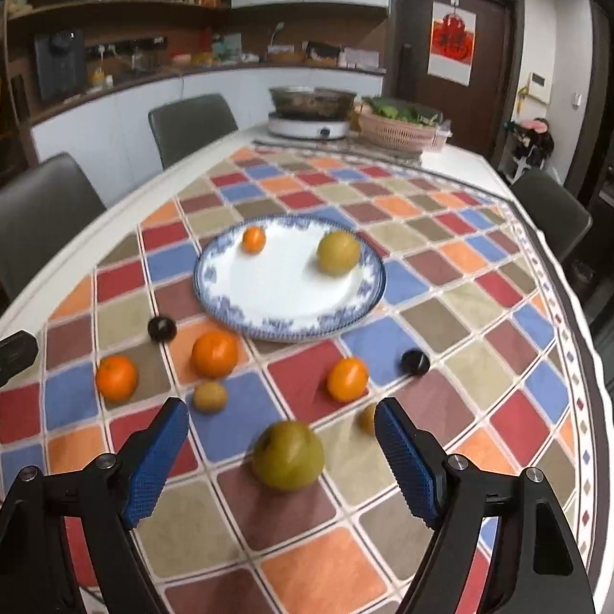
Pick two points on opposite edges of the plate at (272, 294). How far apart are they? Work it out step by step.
Physical size ≈ 21.4 cm
Opposite edges: (193, 275), (385, 280)
Size in the image = √((385 - 193)² + (280 - 275)²) = 192 px
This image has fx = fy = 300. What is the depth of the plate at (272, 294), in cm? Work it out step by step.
Distance from the camera = focal length × physical size / size in the image = 300 × 21.4 / 192 = 33.4 cm
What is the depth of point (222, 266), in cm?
34.2
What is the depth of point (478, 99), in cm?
138.0
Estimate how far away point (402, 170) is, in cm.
59.7
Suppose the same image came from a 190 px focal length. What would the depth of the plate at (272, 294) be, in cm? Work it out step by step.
Distance from the camera = focal length × physical size / size in the image = 190 × 21.4 / 192 = 21.2 cm
